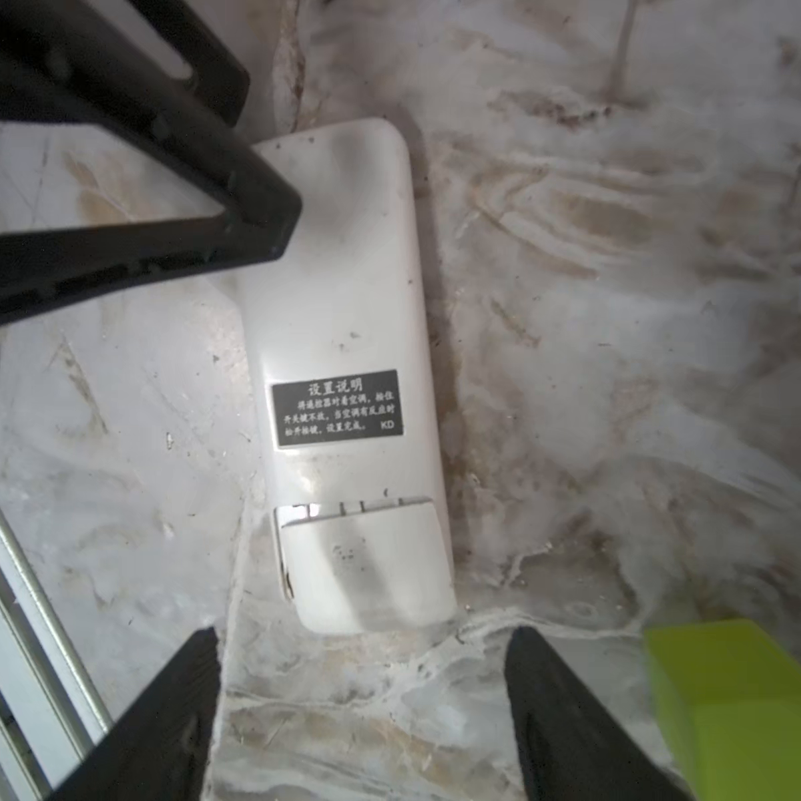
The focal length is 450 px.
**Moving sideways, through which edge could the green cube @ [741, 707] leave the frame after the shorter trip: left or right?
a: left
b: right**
b

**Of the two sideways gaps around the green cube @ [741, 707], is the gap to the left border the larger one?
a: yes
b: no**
a

